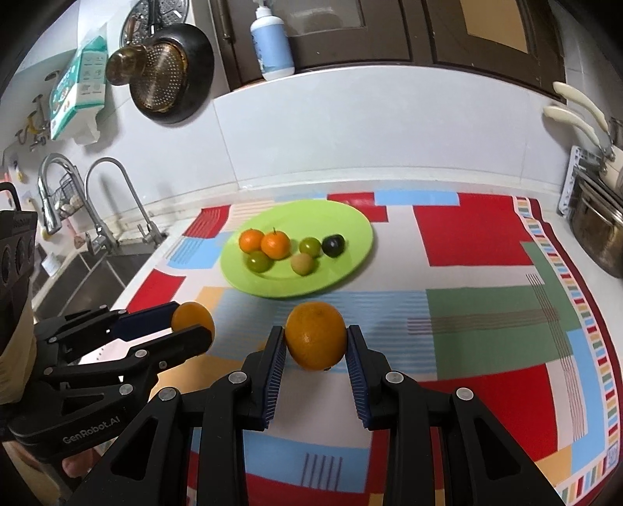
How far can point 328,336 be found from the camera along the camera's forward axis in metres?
0.104

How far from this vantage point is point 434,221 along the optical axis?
341 millimetres

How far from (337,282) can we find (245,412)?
0.226 m

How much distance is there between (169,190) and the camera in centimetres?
49.7

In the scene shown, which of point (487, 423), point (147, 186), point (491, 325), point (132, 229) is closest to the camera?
point (487, 423)

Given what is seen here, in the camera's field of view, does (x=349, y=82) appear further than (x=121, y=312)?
Yes

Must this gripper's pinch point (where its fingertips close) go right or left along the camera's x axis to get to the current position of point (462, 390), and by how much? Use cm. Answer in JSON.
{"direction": "right", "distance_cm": 4.9}

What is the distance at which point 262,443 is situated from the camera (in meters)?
0.157

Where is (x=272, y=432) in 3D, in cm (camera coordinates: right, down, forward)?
(-3.6, 13.8, 16.4)

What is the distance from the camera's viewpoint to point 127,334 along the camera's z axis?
123 mm

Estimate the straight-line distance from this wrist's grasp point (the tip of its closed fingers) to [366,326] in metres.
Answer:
0.116

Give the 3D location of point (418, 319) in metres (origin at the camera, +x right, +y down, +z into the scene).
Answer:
(0.105, 0.053, 0.225)

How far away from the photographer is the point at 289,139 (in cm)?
38.3

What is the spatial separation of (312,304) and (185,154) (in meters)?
0.492

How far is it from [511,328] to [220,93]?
1.935 feet

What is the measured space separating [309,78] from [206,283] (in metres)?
0.362

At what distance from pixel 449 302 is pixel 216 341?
262mm

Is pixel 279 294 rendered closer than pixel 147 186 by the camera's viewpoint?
Yes

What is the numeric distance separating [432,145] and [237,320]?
1.332 feet

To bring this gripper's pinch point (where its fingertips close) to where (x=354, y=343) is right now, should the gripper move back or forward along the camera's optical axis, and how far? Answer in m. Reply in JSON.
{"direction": "back", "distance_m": 0.031}

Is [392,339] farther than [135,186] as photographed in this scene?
No

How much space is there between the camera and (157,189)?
498 millimetres

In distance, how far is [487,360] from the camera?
17.1 cm

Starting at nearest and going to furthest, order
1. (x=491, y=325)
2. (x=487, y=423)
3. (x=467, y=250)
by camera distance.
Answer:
(x=487, y=423), (x=491, y=325), (x=467, y=250)

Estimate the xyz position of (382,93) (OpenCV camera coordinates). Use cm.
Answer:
(10.8, -27.7, 29.7)

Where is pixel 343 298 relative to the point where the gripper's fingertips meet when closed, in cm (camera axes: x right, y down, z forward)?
(3.0, -0.2, 13.4)

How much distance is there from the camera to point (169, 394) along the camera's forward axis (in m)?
0.061
